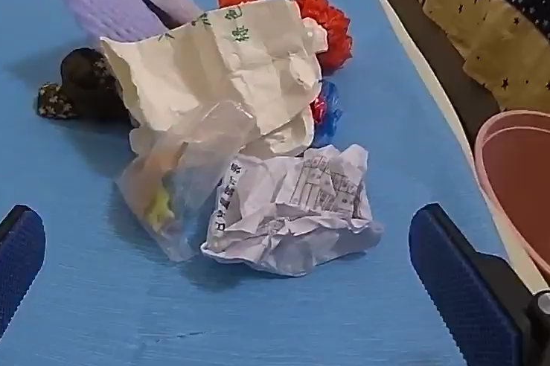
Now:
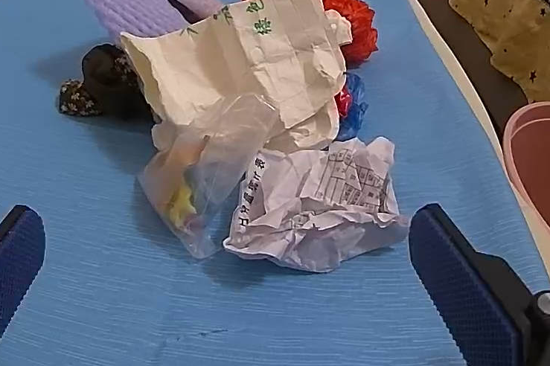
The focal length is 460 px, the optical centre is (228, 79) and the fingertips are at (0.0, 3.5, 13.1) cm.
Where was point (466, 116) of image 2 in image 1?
[438, 123]
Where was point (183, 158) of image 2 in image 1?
[161, 163]
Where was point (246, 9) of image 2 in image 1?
[225, 16]
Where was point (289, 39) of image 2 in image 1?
[265, 46]
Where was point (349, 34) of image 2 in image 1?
[325, 42]
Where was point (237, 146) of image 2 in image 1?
[214, 152]
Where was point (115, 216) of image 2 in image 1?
[93, 219]
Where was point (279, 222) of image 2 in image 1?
[255, 227]
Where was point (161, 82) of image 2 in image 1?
[140, 87]
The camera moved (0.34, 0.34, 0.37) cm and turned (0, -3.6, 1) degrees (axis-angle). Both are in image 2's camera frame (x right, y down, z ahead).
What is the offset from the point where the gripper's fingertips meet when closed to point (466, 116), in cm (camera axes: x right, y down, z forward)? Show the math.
Same point in image 1: (438, 123)
Lens distortion: too large to triangulate
Estimated depth ≈ 30.1 cm
Right of the camera ≈ 17.3 cm
Down from the camera ≈ 2.7 cm
From the fingertips = (right, down, depth) − fingertips = (17.3, 2.7, 30.1) − (0.0, 3.5, 13.1) = (17.3, -0.8, 17.0) cm
Between the fingers? no
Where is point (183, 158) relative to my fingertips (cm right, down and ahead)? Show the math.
Same point in image 1: (161, 163)
Lens distortion: small
Corrected for the turn = (161, 163) rotated by (0, 3.6, -1) degrees = (192, 163)
Parallax in x = 192 − 183 = 9 px, too small to triangulate
Estimated depth ≈ 21.5 cm
Right of the camera = (x − centre x) × depth ÷ focal length = (183 − 228) × 21.5 ÷ 460 = -2.1 cm
Down from the camera = (y − centre y) × depth ÷ focal length = (158 − 79) × 21.5 ÷ 460 = 3.7 cm
From the fingertips = (right, down, depth) − fingertips = (-2.1, 3.7, 21.5) − (0.0, 3.5, 13.1) = (-2.1, 0.2, 8.4) cm
Between the fingers? no
